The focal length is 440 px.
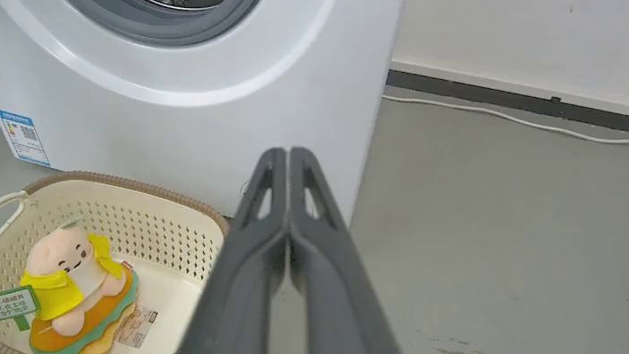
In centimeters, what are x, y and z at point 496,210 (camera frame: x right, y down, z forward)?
(32.6, 5.8, 82.7)

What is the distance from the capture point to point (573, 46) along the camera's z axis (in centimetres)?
93.0

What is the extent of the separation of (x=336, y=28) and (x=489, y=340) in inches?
18.99

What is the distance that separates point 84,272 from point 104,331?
86 mm

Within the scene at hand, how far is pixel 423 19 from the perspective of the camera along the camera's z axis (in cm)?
95.7

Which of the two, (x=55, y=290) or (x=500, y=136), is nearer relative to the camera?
(x=55, y=290)

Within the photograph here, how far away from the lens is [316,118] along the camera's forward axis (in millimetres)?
528

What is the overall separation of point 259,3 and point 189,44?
0.366ft

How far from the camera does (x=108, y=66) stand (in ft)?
1.871

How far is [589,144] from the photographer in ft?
3.264

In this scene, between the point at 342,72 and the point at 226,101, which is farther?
the point at 226,101

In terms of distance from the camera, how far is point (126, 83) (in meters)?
0.578

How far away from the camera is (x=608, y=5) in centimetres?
86.2

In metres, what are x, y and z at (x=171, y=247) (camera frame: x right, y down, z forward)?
(-0.205, 0.100, 0.623)

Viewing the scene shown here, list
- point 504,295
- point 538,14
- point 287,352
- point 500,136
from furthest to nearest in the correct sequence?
point 500,136 > point 538,14 > point 504,295 > point 287,352

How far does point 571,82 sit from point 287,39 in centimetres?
77.5

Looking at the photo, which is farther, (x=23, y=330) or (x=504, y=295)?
(x=504, y=295)

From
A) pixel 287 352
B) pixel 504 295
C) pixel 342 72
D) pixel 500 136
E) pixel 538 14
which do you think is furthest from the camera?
pixel 500 136

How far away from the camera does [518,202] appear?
0.846m

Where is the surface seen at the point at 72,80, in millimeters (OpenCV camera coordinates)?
(-342, -136, 581)

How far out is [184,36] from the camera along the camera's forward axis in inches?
20.25

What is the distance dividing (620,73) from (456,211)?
19.63 inches

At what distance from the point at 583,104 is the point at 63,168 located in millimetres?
1078
